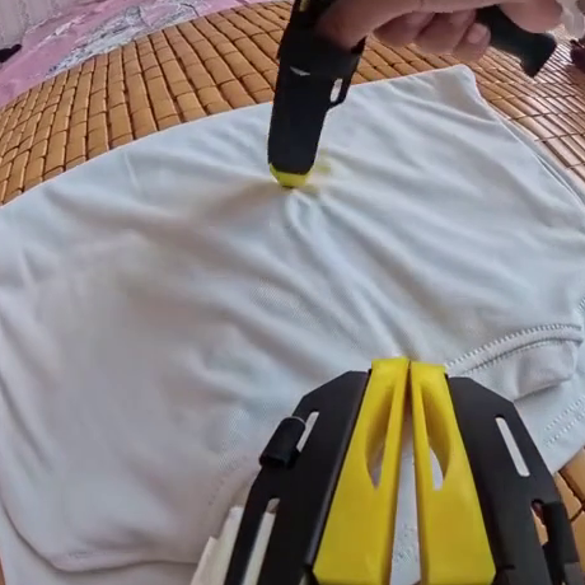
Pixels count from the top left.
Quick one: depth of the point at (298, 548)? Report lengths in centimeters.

Roughly 5.9cm.

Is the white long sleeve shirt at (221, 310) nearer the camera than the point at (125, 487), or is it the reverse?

It looks like the point at (125, 487) is nearer.

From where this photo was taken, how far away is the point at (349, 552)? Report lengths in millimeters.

The point at (349, 552) sits about 57mm away.

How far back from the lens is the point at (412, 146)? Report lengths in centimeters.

The depth is 33.8cm.

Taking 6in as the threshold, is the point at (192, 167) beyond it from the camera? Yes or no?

yes

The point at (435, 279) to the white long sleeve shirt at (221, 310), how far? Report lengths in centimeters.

~15.3cm

